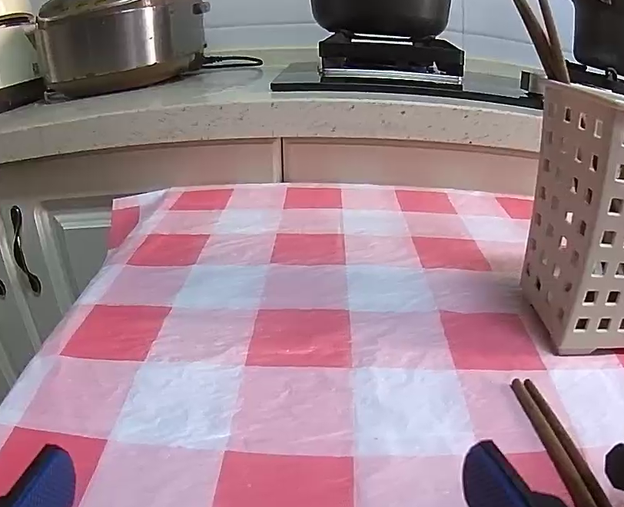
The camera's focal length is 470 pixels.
The 3D distance between the point at column 334, row 180 and the point at column 262, row 259 comes to 19.1 centimeters.
From the viewpoint of this photo, the point at column 321, row 38 is 97.9 centimeters away.
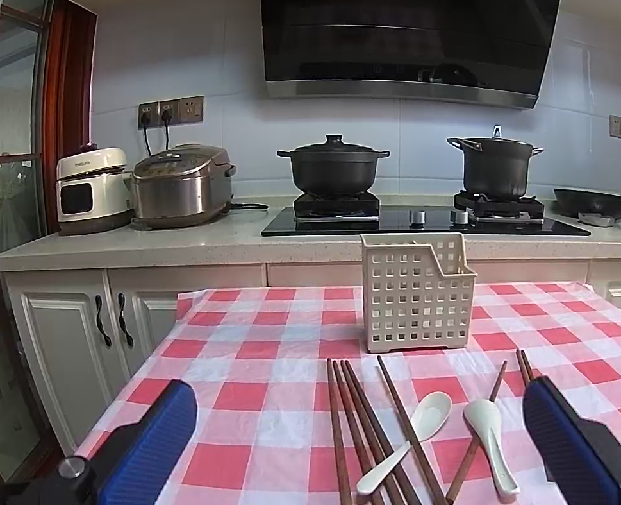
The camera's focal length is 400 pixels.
The 3D distance between the point at column 452, row 151 and the point at column 605, row 500 comes to 137.3 centimeters.
From the viewpoint of this photo, the point at column 363, row 138 is 130.2 centimeters away.
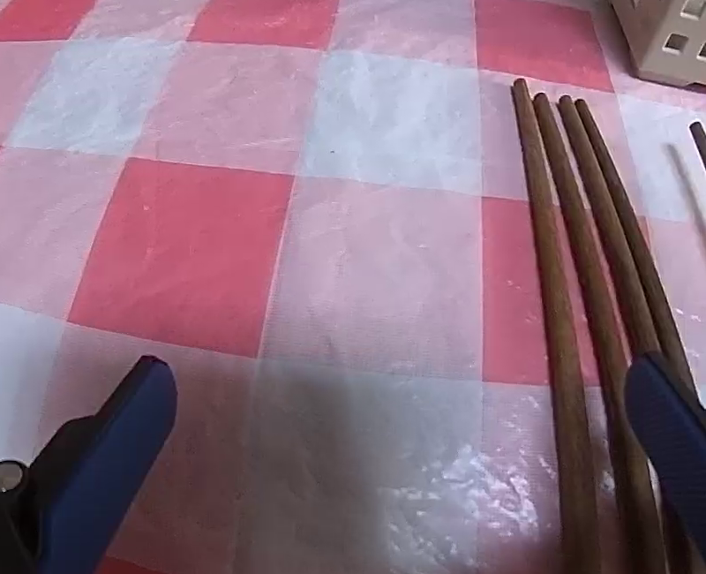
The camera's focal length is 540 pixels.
The 3D distance between the point at column 679, row 409 and the point at column 699, row 321 comes to 7.2 centimeters.
From the viewpoint of this photo, the point at column 7, row 59 is 18.6 centimeters away.
